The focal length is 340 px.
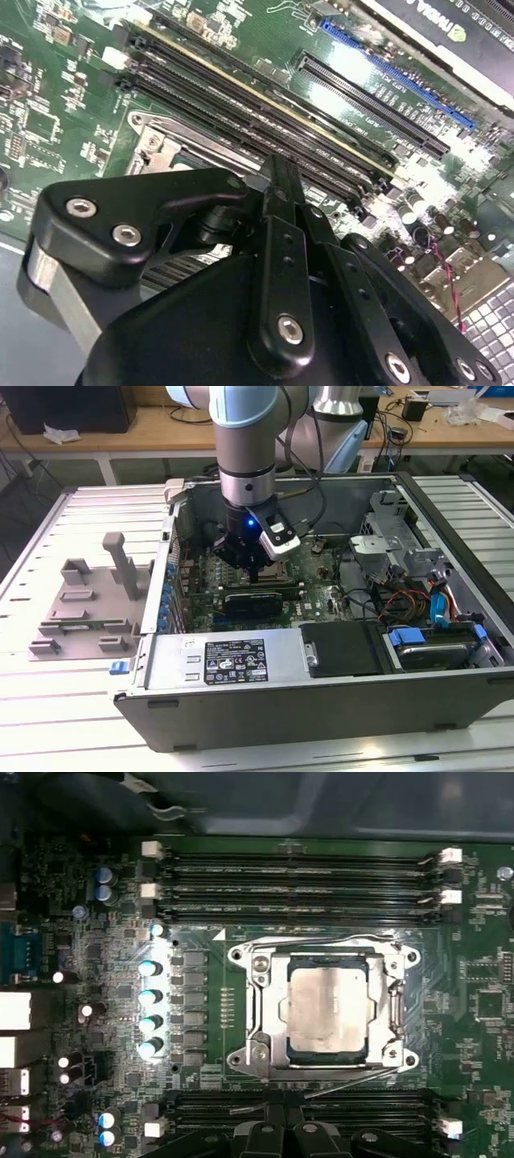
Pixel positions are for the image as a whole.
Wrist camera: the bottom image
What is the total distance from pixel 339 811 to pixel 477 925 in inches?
4.02

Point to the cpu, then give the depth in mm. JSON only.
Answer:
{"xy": [325, 1008], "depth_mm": 176}

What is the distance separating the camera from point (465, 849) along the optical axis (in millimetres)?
189

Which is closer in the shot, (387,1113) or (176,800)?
(176,800)

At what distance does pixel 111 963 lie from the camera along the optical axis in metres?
0.183

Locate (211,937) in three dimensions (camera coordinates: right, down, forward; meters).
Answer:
(-0.024, -0.014, 0.184)

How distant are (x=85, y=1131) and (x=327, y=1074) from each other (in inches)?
5.26

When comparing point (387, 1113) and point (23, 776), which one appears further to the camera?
point (387, 1113)

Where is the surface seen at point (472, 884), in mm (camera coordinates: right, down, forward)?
(120, -45, 188)

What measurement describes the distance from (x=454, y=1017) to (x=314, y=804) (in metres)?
0.135

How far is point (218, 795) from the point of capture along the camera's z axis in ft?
0.506

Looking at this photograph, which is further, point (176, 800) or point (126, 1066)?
point (126, 1066)

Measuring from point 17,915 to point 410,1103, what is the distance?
233 mm

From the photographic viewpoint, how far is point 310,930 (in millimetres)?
184

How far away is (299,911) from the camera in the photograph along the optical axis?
0.184m

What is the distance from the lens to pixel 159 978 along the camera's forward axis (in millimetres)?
183

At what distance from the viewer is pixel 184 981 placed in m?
0.179

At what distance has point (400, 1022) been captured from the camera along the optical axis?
0.591ft
